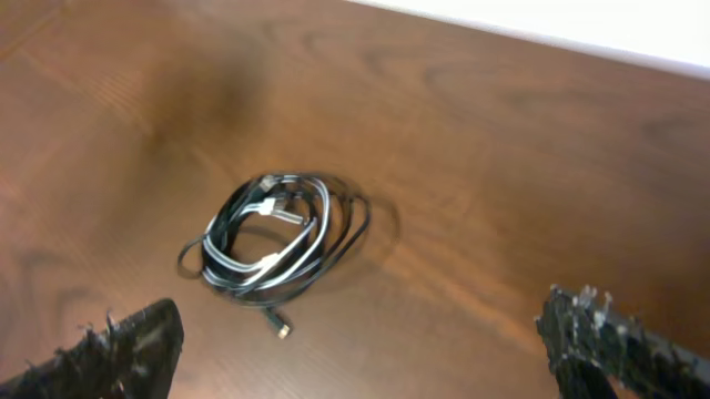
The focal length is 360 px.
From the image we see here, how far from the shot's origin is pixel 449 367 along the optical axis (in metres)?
0.297

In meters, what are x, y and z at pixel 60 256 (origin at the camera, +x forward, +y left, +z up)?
(0.439, 0.358, -0.073)

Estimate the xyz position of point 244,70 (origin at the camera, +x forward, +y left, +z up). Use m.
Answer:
(0.532, 0.159, 0.189)

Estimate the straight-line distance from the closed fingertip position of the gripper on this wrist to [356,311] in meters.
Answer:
0.250

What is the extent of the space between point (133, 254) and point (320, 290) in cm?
23.5

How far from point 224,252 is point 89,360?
34.1 cm

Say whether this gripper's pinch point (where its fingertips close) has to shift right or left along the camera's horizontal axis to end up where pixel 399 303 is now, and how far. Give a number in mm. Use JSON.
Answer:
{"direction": "right", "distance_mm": 44}

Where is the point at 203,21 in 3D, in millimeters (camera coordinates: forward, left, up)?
(616, 255, 304)

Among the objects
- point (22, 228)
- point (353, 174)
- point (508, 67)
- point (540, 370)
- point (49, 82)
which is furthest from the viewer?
point (49, 82)

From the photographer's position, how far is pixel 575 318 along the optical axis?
0.081 metres

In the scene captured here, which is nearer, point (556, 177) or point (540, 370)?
point (540, 370)

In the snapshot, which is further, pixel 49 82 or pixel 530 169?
pixel 49 82

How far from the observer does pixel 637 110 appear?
14.63 inches

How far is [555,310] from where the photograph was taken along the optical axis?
8.9 centimetres

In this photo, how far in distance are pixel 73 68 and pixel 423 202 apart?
0.669 meters

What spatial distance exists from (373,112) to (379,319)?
0.805 feet

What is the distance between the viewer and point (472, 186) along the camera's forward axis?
369 millimetres

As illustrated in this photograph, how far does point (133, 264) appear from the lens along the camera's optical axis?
1.347ft

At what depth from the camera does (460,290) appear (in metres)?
0.324

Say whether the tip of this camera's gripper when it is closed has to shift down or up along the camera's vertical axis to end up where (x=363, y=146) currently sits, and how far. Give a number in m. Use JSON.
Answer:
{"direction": "up", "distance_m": 0.094}

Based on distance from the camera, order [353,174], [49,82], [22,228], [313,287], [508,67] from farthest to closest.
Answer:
[49,82] > [22,228] > [508,67] > [353,174] > [313,287]

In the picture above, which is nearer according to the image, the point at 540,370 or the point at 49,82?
the point at 540,370

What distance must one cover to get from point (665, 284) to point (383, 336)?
23.7 cm

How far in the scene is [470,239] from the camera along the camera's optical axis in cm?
34.4

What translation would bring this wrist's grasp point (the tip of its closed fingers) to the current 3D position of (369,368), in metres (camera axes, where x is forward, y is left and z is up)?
(0.214, -0.016, -0.112)

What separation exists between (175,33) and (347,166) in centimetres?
44.0

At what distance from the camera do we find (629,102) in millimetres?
378
